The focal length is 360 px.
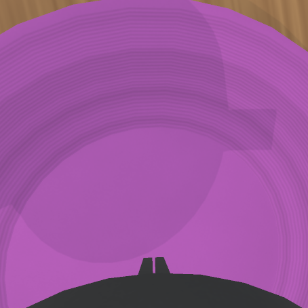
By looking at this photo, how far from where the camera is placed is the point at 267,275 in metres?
0.157

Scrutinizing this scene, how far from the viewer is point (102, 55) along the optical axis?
118 mm

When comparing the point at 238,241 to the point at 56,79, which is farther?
the point at 238,241

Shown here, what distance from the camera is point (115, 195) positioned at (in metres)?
0.137

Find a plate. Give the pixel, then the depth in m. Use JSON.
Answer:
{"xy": [152, 161], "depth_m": 0.139}

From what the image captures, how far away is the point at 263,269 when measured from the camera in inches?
6.16

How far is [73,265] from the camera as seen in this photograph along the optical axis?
5.35 inches

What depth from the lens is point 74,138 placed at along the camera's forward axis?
129mm

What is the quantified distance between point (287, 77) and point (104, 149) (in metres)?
0.074

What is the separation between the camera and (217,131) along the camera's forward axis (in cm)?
14.2

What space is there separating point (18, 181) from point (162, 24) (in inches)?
2.87

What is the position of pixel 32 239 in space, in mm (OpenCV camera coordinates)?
(-44, 31, 131)

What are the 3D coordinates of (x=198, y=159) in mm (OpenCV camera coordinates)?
(18, 2, 143)

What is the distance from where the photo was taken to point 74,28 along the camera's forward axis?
11.1cm

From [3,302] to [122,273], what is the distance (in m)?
0.044
